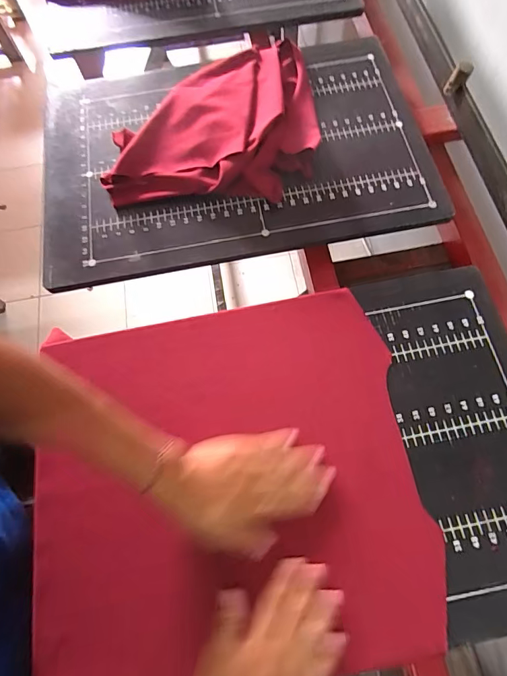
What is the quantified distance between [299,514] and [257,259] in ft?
3.854

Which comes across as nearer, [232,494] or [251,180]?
[232,494]

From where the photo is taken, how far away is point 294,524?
0.476m

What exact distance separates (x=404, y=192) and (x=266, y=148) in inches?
8.57

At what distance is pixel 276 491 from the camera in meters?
0.479

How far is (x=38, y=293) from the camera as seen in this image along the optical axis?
1617 millimetres

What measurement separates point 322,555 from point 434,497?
140 mm

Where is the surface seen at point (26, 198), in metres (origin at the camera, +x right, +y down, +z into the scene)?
(-1.003, -0.623, 1.839)

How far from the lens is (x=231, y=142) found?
0.605m

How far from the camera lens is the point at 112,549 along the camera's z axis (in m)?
0.505

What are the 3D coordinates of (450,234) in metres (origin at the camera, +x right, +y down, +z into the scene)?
(0.338, -0.179, 0.704)

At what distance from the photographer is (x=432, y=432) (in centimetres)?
51.0

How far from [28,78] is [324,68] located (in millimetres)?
2091

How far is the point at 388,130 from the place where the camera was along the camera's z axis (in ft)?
2.171

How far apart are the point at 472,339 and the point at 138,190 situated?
0.517 metres

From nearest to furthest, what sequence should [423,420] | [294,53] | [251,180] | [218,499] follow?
[218,499] → [423,420] → [251,180] → [294,53]

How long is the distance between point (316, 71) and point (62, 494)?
0.763 metres

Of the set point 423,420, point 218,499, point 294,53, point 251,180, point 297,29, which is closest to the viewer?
point 218,499

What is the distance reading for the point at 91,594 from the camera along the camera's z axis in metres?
0.487

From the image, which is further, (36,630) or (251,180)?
(251,180)

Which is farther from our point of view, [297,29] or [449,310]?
[297,29]

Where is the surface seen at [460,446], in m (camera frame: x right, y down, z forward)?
(0.242, 0.124, 0.504)

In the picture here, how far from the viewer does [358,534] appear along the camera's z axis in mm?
473
